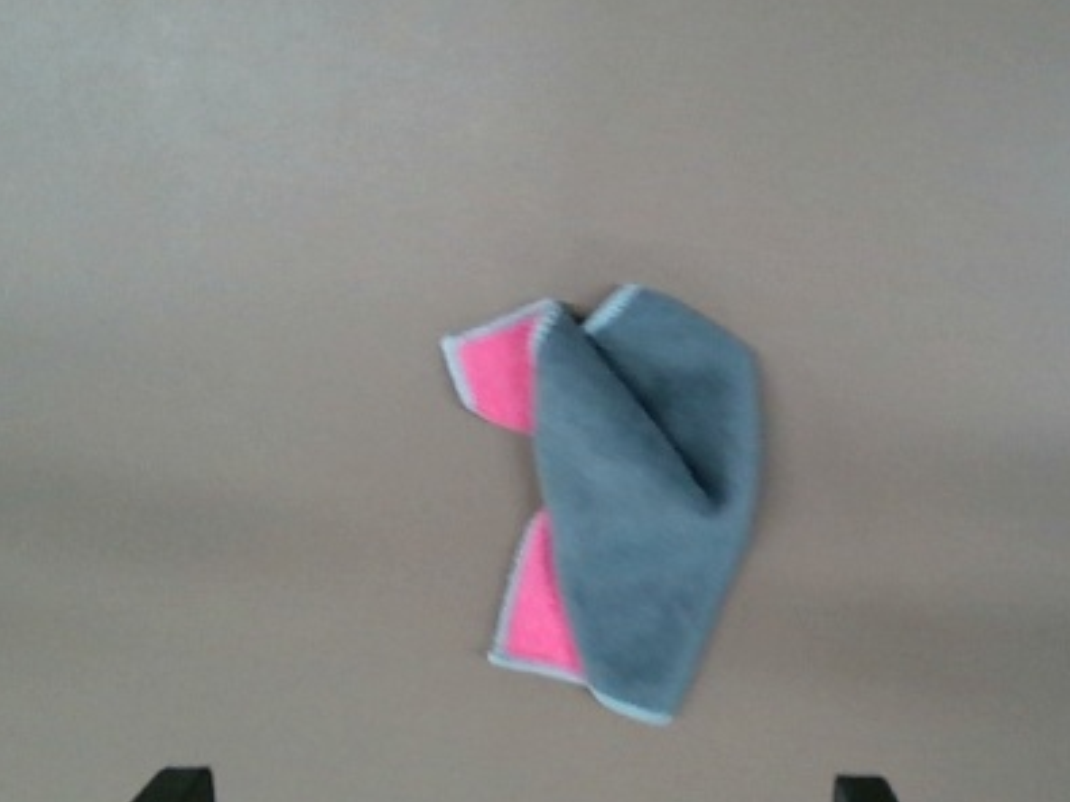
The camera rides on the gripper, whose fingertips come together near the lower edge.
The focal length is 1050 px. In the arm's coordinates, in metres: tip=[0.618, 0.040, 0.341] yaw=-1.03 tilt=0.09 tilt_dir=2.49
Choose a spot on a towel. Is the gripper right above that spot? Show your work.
Towel: at (635, 399)
Spot straight below the gripper: (628, 447)
Error right in the image ≈ 0.002 m
Error up in the image ≈ 0.020 m
Image right, in the arm's axes = (cos(yaw), sin(yaw)) = (cos(-1.03), sin(-1.03)) = (0.515, -0.857)
Image up, in the arm's axes = (-sin(yaw), cos(yaw)) = (0.857, 0.515)
Move = error right × image right + error up × image up = 0.002 × (0.515, -0.857) + 0.020 × (0.857, 0.515) = (0.018, 0.009) m
Target = tip + move = (0.618, 0.040) + (0.018, 0.009) = (0.636, 0.049) m
Distance to move = √(0.018² + 0.009²) = 0.02012 m
Lined up (within 0.02 m)? 0.02012 ≥ 0.02, so no
